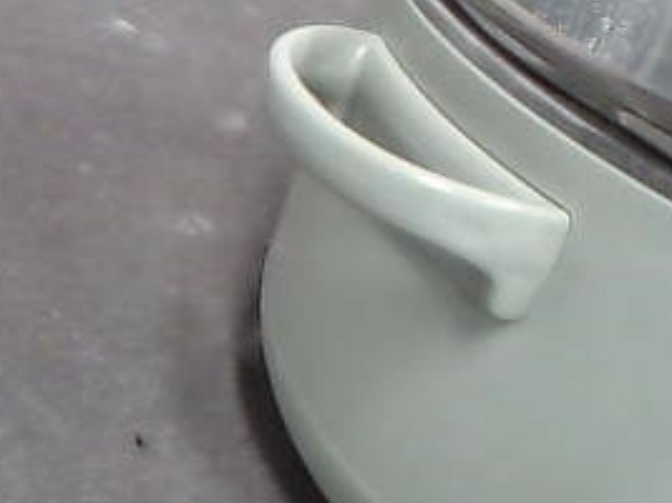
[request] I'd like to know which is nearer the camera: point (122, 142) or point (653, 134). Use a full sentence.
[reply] Between point (122, 142) and point (653, 134), the one closer to the camera is point (653, 134).
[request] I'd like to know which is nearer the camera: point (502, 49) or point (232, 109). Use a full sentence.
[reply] Between point (502, 49) and point (232, 109), the one closer to the camera is point (502, 49).
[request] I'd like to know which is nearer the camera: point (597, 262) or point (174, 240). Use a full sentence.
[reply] Between point (597, 262) and point (174, 240), the one closer to the camera is point (597, 262).
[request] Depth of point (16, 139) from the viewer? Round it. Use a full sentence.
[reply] Point (16, 139) appears at a camera distance of 41 cm.
